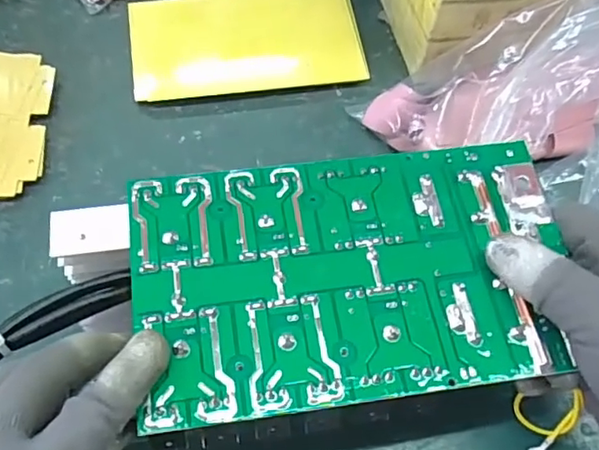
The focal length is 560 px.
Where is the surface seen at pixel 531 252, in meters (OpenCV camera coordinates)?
(0.104, 0.013, 0.255)

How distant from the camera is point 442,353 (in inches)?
9.78

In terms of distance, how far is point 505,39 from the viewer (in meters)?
0.372

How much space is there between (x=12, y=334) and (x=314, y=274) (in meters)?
0.144

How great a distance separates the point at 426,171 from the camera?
296mm

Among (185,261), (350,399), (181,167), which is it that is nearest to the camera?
(350,399)

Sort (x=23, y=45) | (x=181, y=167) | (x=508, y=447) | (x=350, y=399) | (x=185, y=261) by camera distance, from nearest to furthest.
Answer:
(x=350, y=399)
(x=185, y=261)
(x=508, y=447)
(x=181, y=167)
(x=23, y=45)

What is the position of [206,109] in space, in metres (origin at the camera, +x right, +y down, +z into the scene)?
(-0.069, -0.085, 0.418)

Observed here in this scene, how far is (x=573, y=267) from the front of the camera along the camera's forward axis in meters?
0.245

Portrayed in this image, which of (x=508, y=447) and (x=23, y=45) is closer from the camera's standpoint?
(x=508, y=447)

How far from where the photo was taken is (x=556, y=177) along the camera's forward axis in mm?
383

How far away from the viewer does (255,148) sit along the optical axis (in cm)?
40.2

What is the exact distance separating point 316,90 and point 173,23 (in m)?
0.128

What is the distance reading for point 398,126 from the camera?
38.8 centimetres

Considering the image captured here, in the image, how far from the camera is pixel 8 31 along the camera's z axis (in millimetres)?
443

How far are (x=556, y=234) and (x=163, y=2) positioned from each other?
352 millimetres

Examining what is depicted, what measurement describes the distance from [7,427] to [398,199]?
201 millimetres

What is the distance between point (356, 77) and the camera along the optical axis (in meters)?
0.436

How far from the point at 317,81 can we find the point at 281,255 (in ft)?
0.690

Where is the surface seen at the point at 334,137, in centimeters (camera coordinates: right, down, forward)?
(2.5, -6.3, 41.0)

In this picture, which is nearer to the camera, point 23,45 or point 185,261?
point 185,261

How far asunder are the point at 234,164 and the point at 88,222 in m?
0.133

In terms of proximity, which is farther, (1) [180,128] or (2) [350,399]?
(1) [180,128]
